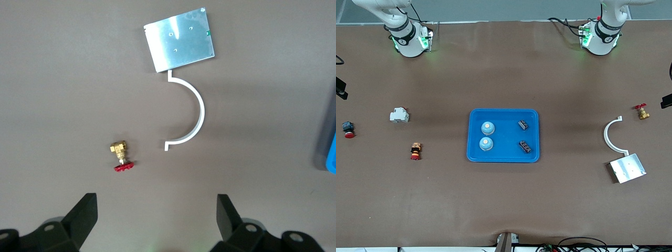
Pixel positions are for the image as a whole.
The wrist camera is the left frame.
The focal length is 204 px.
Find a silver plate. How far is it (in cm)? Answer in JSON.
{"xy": [179, 39], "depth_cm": 42.5}
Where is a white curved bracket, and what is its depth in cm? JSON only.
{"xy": [202, 111], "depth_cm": 48.4}
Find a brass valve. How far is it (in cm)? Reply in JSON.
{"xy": [121, 155], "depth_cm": 52.4}
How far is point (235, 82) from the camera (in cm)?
48.5
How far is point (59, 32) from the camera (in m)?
0.462
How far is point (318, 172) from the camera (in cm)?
55.0
